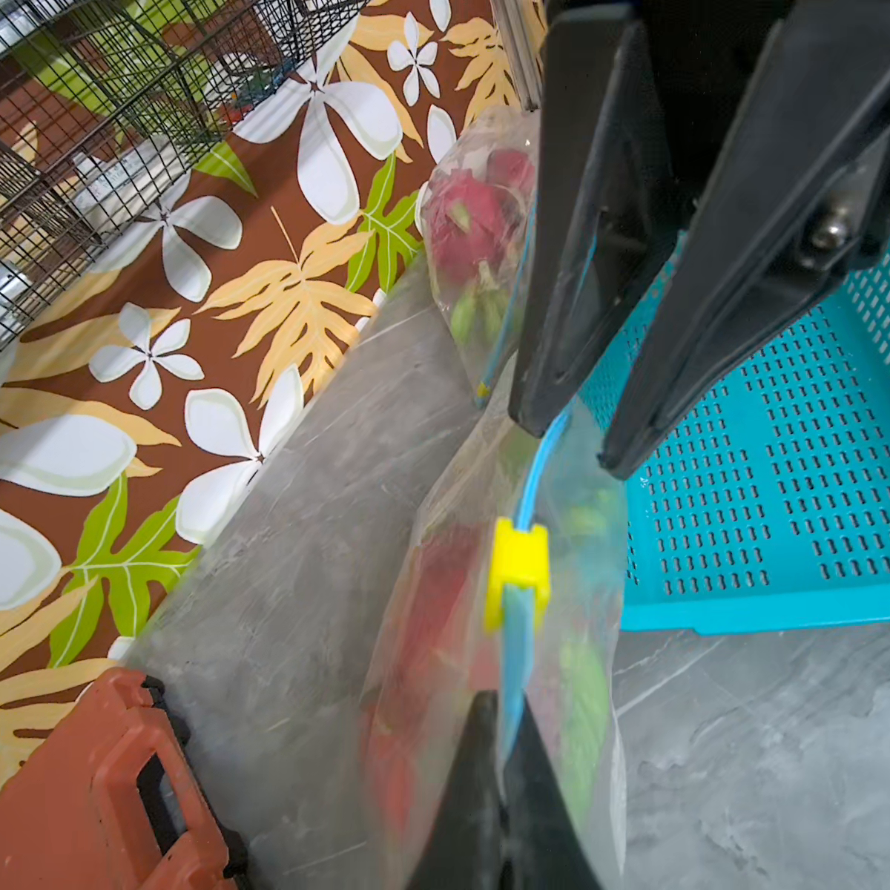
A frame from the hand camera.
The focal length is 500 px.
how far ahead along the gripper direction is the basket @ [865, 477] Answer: 243 mm
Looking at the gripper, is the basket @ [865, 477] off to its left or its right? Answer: Right
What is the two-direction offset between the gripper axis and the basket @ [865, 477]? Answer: Right by 264 mm and down by 94 mm
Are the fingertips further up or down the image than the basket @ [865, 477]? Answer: Down
